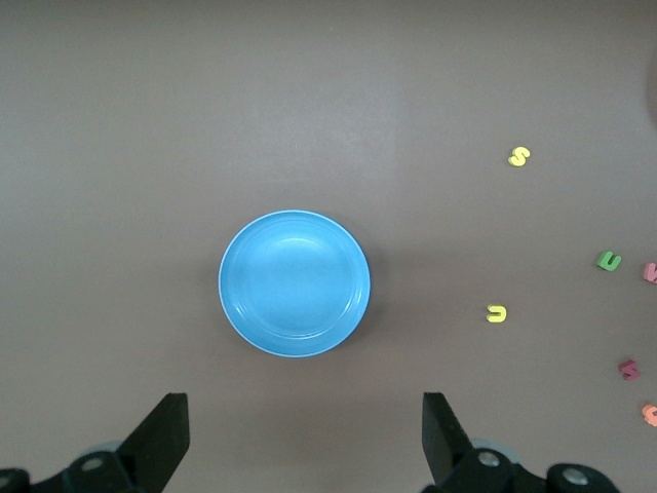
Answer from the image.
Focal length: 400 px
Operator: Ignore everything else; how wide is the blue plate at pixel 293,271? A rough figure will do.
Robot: 198 millimeters.
